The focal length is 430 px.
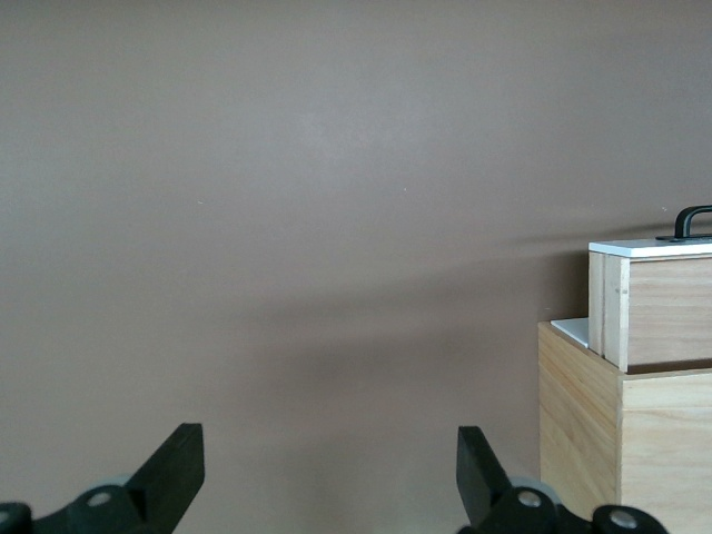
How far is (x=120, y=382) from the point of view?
2.026 ft

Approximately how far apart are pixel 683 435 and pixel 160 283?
25.12 inches

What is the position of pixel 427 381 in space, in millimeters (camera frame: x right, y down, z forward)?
(99, 158, 625)

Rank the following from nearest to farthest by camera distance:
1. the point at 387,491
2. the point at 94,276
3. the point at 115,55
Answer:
the point at 115,55 → the point at 94,276 → the point at 387,491

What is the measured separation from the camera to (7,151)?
0.569 meters

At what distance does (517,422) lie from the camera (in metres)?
0.637

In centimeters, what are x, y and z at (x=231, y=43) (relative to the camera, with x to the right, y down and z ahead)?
(-16.4, -29.3, 55.1)

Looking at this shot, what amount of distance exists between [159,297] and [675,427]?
0.628 m

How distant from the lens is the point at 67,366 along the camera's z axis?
0.612 metres

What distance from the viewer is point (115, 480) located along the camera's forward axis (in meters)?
0.650

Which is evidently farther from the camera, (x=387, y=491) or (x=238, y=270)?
(x=387, y=491)

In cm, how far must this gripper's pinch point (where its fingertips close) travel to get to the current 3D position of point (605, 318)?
40.9

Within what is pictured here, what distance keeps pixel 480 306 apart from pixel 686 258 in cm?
25.1

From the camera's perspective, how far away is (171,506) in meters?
0.126

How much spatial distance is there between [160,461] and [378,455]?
0.568m

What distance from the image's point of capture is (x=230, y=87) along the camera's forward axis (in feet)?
1.835

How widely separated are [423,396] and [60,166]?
593 mm

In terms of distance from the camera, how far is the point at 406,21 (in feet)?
1.798

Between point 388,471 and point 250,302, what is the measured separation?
326mm

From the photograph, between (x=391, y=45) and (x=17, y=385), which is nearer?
(x=391, y=45)

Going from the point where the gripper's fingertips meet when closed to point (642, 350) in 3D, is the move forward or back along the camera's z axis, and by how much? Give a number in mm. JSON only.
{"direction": "forward", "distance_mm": 271}

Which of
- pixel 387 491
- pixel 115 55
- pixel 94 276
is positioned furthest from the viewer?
pixel 387 491

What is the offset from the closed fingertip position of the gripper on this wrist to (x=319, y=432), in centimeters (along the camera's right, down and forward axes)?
(-4.8, 17.4, 46.9)

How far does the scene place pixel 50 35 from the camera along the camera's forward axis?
548 millimetres

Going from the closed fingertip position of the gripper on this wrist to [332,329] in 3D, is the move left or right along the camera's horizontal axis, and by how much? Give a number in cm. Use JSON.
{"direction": "left", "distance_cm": 2.8}

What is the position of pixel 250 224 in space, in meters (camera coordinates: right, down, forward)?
(-0.148, -0.065, 0.587)

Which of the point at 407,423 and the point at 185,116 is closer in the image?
the point at 185,116
